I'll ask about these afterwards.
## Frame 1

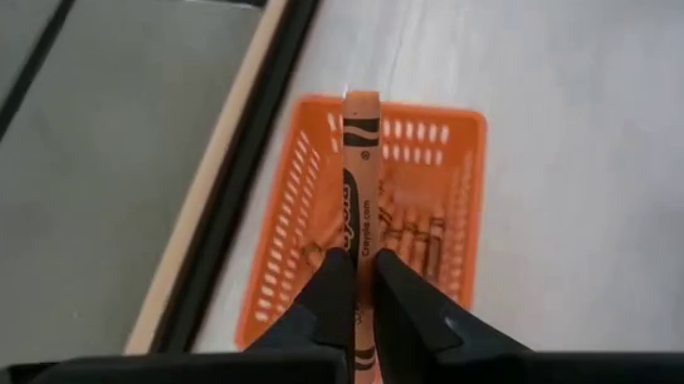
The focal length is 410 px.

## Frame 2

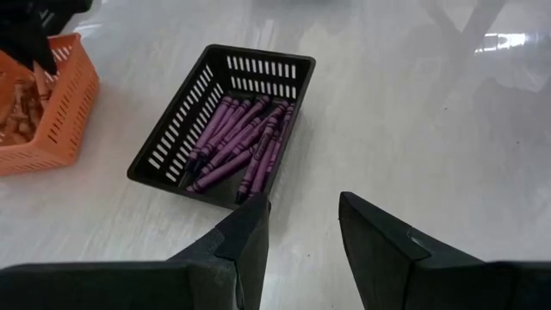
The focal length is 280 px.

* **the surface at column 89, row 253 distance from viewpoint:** 23.6 cm
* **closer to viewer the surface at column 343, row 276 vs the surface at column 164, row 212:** the surface at column 343, row 276
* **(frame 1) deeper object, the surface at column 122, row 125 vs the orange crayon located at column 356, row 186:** the surface at column 122, row 125
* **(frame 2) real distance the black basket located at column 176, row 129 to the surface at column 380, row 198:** 19.1 cm
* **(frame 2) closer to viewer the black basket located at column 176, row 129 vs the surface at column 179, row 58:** the black basket located at column 176, row 129
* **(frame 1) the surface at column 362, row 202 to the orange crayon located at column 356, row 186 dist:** 0.4 cm
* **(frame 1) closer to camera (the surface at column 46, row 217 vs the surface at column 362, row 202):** the surface at column 362, row 202
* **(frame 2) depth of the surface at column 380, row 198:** 23.8 cm
